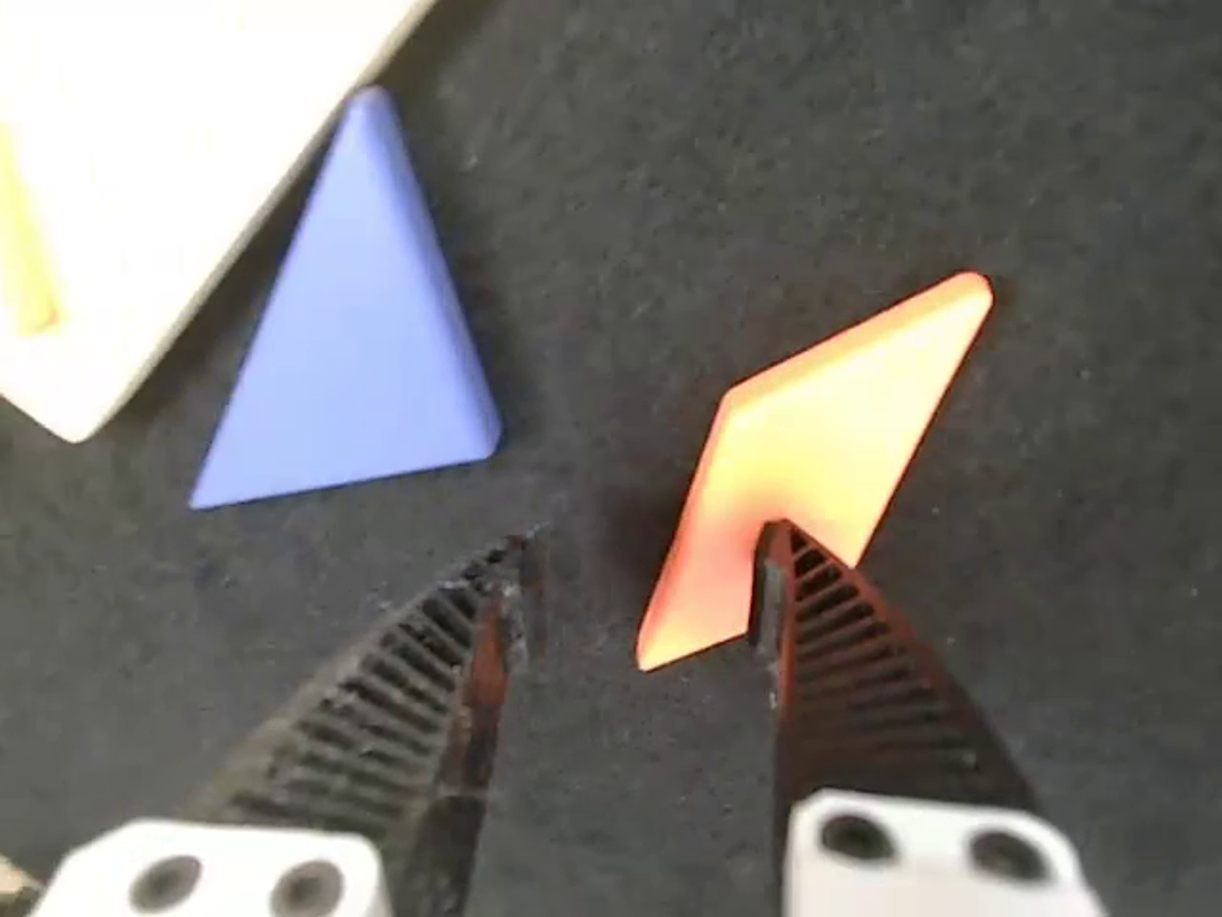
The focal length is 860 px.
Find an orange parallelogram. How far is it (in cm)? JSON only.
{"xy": [812, 440], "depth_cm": 11.6}
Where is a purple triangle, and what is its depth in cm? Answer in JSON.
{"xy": [363, 386], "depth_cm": 11.6}
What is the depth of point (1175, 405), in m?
0.115
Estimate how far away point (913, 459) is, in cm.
12.2
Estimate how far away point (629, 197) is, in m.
0.108
